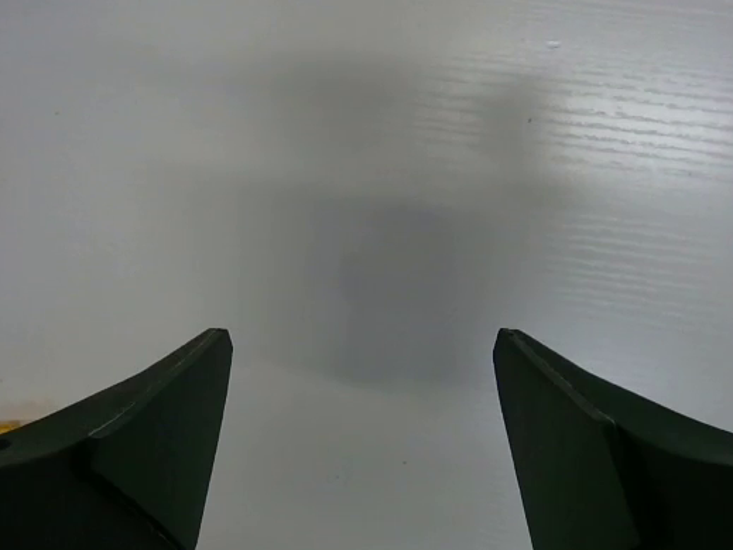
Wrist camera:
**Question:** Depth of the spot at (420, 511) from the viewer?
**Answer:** 27.5 centimetres

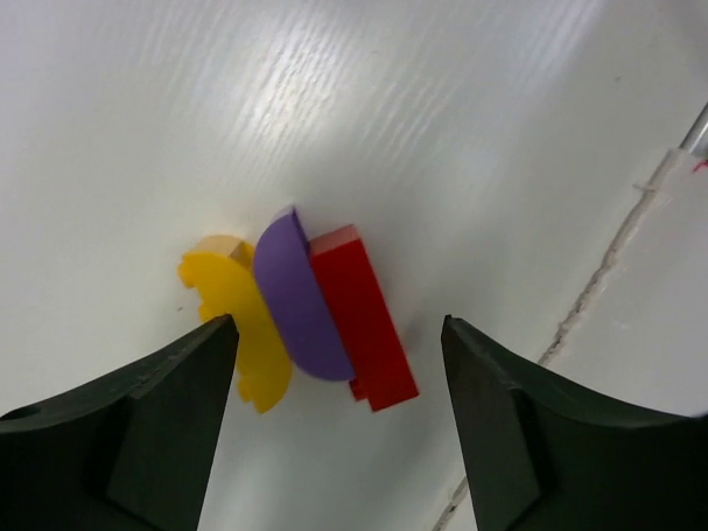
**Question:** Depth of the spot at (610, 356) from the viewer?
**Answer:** 19.7 centimetres

